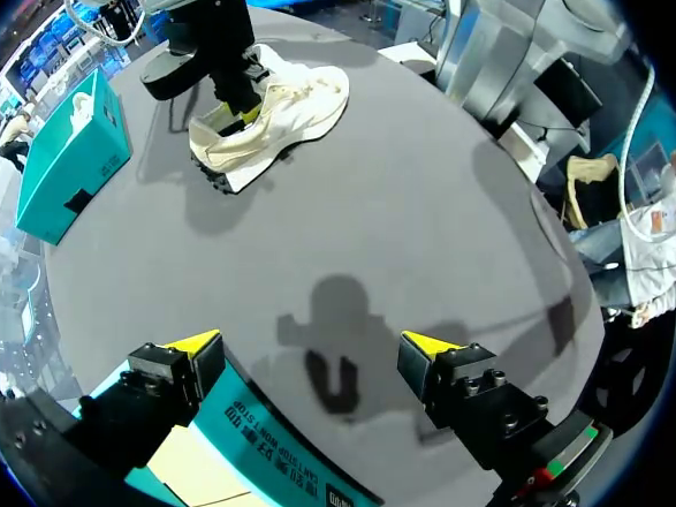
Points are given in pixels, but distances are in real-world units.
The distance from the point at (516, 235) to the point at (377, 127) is 0.305 metres.
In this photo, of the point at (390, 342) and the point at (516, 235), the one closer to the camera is the point at (390, 342).
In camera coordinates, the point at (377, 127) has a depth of 0.370 metres.
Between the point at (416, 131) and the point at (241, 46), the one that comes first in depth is the point at (241, 46).
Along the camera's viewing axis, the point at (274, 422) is 0.237 metres out.
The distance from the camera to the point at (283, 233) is 0.313 metres.
